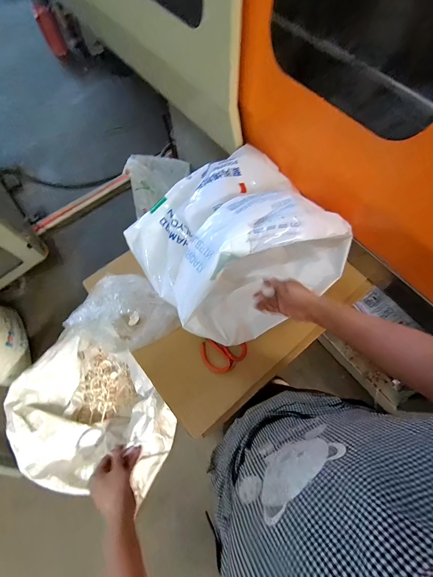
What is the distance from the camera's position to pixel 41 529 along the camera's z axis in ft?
4.419

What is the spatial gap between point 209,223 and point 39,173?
5.806 feet

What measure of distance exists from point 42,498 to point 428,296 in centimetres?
191.4

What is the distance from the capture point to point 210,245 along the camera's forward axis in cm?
48.0

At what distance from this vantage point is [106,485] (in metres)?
0.432

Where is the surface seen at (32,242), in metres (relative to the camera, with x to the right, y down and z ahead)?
(-0.880, -0.220, 1.263)

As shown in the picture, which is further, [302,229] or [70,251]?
[70,251]

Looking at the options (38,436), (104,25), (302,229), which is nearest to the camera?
(302,229)

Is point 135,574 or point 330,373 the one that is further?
point 330,373

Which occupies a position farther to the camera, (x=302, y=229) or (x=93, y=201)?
(x=93, y=201)

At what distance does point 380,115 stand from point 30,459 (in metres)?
1.598

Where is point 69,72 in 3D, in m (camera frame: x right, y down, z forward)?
(-1.123, -1.653, 2.024)

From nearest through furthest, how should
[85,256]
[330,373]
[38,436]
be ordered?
1. [38,436]
2. [330,373]
3. [85,256]

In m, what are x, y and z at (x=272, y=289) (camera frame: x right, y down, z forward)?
(0.111, 0.001, 0.528)

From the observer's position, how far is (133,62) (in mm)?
863

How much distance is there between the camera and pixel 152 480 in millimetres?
1094

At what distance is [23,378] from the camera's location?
1097mm

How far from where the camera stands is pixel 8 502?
1275 millimetres

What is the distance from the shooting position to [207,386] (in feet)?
2.025

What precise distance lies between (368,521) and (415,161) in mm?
469

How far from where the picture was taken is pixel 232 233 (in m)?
0.468

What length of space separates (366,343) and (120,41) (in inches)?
43.10

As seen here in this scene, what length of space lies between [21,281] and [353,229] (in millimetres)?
1465
